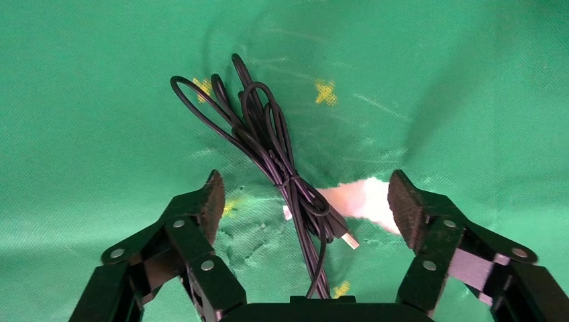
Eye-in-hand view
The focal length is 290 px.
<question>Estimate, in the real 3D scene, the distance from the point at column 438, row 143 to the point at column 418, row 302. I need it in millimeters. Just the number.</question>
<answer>119</answer>
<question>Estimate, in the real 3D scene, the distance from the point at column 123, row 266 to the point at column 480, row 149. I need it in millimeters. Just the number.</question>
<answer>184</answer>
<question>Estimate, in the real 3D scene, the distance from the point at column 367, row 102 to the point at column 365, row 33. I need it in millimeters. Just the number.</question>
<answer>37</answer>
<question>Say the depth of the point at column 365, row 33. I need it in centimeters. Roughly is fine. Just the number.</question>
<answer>16</answer>
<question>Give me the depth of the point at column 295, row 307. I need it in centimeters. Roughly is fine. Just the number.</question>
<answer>7</answer>
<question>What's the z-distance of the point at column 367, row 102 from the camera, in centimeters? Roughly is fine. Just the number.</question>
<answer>16</answer>
